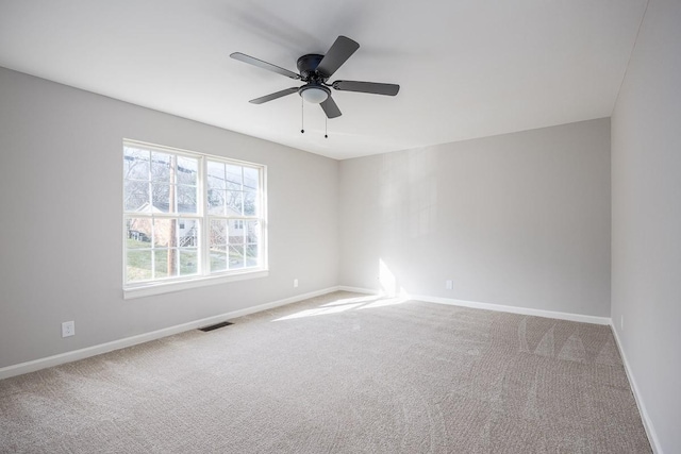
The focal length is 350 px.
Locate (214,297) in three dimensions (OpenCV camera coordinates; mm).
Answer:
(-1586, 883, 4344)

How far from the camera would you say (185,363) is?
307 centimetres

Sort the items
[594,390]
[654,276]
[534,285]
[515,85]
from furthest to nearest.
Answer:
[534,285], [515,85], [594,390], [654,276]

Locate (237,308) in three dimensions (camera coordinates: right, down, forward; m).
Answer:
(-1.37, 1.10, 4.62)

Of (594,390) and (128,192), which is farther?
(128,192)

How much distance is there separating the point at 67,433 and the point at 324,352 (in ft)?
6.33

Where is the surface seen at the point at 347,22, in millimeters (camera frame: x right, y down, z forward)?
(44, -1290, 2182)

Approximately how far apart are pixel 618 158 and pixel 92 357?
17.7 ft

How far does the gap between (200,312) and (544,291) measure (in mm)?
4370

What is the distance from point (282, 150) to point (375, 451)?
14.2 ft

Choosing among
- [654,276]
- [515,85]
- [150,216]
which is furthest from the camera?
[150,216]

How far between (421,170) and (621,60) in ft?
9.89

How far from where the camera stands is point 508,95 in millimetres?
3389

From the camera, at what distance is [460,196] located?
5156 millimetres

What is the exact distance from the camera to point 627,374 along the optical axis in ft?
8.96

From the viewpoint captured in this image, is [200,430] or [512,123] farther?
[512,123]

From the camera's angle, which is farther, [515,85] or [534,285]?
[534,285]

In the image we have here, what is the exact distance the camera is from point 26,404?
93.2 inches

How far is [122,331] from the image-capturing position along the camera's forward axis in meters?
3.47

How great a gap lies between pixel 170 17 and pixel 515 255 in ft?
15.1

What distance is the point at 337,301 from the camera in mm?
5512

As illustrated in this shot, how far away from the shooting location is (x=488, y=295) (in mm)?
4910

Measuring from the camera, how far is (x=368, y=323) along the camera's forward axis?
14.0 ft
